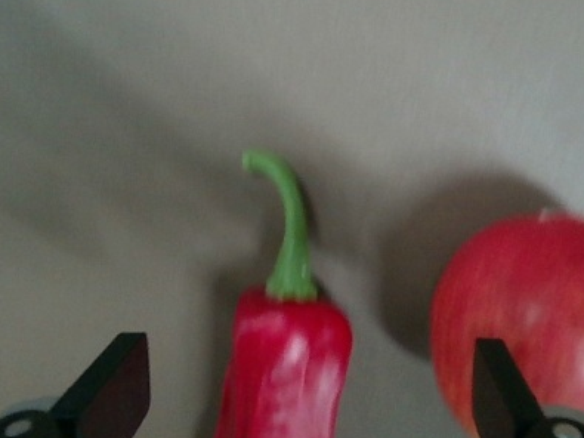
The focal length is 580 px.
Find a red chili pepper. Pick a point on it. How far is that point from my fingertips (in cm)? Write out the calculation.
Where the fingertips would meet: at (311, 372), depth ~ 16.4 cm
Red chili pepper: at (292, 338), depth ~ 18.4 cm
Forward = object depth - fingertip depth = 18.4 - 16.4 = 2.0 cm
Right of the fingertips ~ -0.8 cm
Down from the fingertips ~ -0.4 cm
Straight-line distance = sqrt(forward**2 + right**2 + down**2) = sqrt(2.0**2 + (-0.8)**2 + (-0.4)**2) = 2.2 cm
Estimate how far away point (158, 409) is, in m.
0.214
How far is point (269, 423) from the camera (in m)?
0.181
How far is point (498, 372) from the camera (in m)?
0.131
